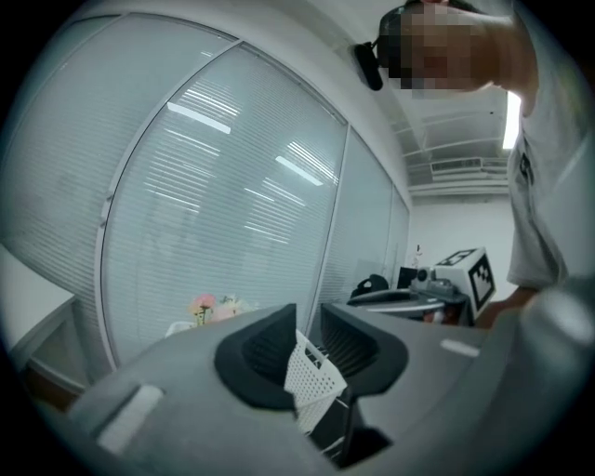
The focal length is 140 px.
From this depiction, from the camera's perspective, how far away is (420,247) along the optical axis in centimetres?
214.6

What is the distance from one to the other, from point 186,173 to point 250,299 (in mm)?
656

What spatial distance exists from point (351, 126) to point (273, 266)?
1.432 m

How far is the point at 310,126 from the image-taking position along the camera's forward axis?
2.704ft

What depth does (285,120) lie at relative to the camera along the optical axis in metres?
0.712

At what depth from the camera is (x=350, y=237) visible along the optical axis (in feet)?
3.609

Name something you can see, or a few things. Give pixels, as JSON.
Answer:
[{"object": "window blinds", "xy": [223, 214]}]

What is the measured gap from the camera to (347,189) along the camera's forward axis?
3.478 ft

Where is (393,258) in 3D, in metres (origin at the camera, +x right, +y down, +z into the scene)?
(1.335, 0.323, 1.777)

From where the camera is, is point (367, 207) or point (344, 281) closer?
point (344, 281)

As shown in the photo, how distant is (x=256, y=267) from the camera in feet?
2.206

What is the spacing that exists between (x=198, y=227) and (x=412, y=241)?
313.5 cm

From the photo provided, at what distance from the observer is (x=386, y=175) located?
157.5 centimetres

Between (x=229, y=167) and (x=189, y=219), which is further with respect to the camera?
(x=229, y=167)

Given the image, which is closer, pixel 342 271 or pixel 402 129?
pixel 342 271

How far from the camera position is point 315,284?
90.6cm

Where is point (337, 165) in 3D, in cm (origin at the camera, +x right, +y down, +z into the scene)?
(28.9, -54.4, 99.2)

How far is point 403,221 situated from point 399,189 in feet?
1.772
